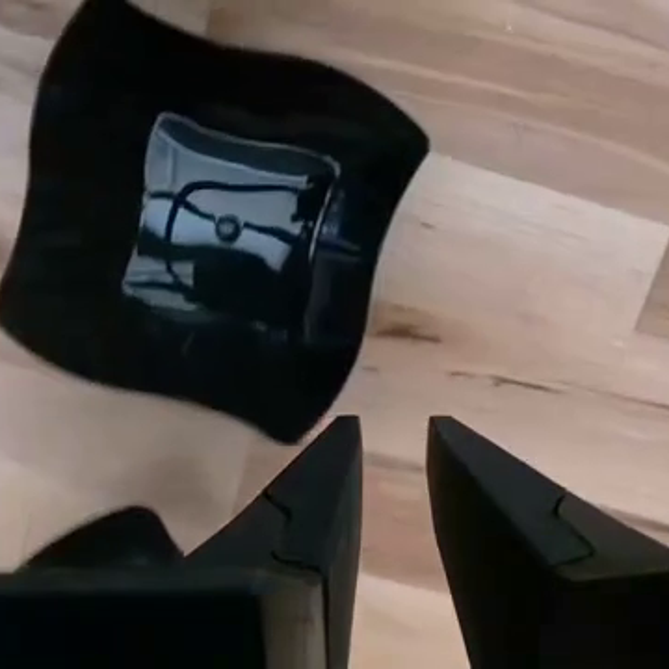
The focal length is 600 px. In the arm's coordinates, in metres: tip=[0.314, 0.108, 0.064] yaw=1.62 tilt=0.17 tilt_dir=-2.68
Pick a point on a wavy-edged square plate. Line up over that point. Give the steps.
Wavy-edged square plate: at (203, 242)
Going straight down, the gripper lands at: (396, 344)
Gap right in the image ≈ -0.057 m
Gap up in the image ≈ 0.031 m
Image right, in the arm's axes = (cos(yaw), sin(yaw)) = (cos(1.62), sin(1.62)) = (-0.049, 0.999)
Image up, in the arm's axes = (-sin(yaw), cos(yaw)) = (-0.999, -0.049)
Move = gap right × image right + gap up × image up = -0.057 × (-0.049, 0.999) + 0.031 × (-0.999, -0.049) = (-0.028, -0.058) m
Goal = tip + move = (0.314, 0.108) + (-0.028, -0.058) = (0.286, 0.050) m
Length of the move = √((-0.028)² + (-0.058)²) = 0.064 m
Lined up before moving (within 0.02 m)? 0.064 ≥ 0.02, so no
